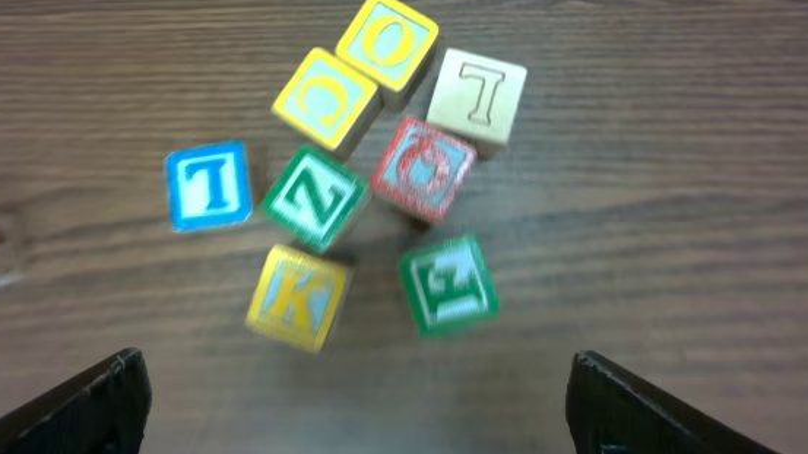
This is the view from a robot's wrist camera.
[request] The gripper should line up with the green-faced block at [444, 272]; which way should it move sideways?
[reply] right
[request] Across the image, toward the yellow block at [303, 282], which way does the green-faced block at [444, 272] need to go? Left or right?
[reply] left
